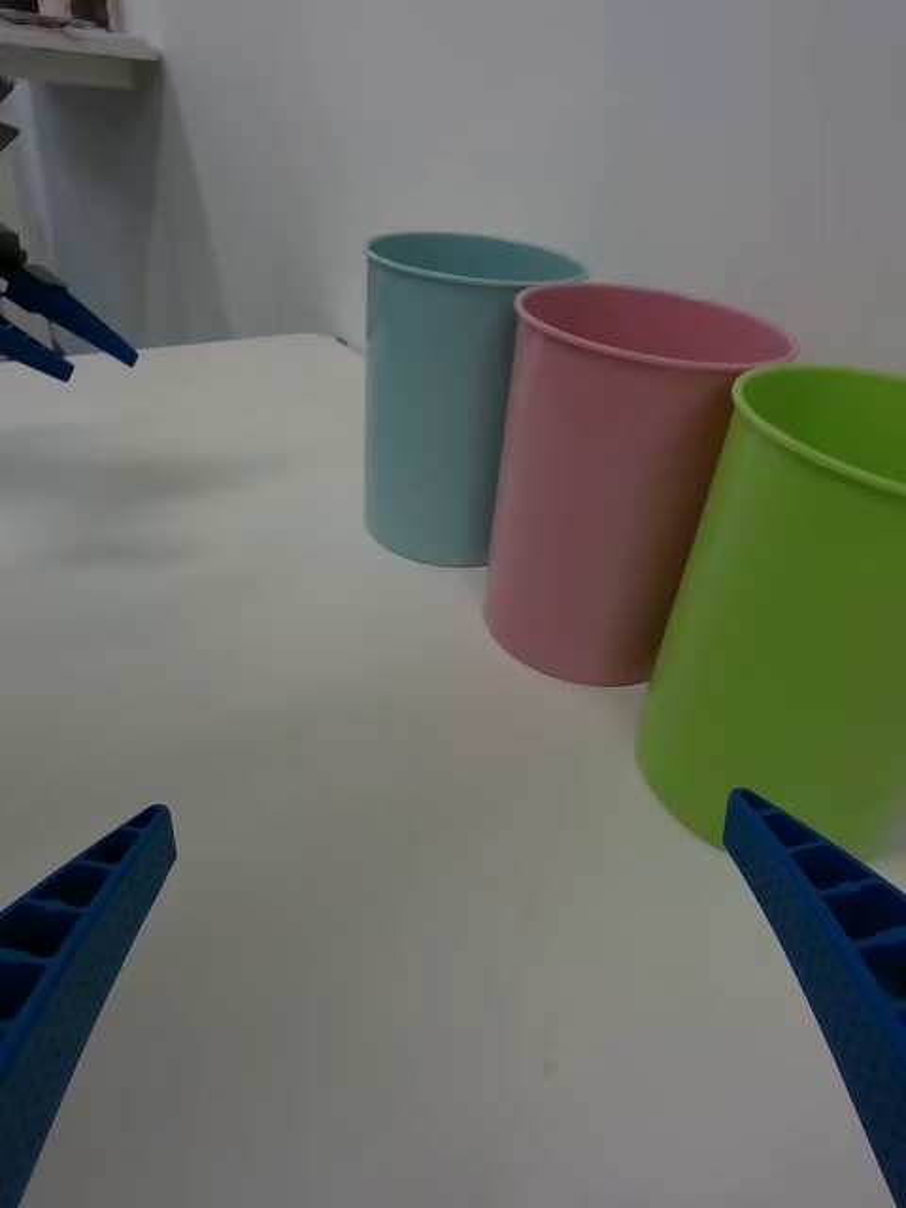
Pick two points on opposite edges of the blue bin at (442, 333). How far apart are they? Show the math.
Physical span ≈ 26.1 cm
Edges: (378, 541), (485, 236)
Apparent span = √((485 − 378)² + (541 − 236)²) = 323 px
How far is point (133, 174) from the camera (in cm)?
155.6
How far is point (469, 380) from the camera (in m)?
0.50
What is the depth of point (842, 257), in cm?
47.4
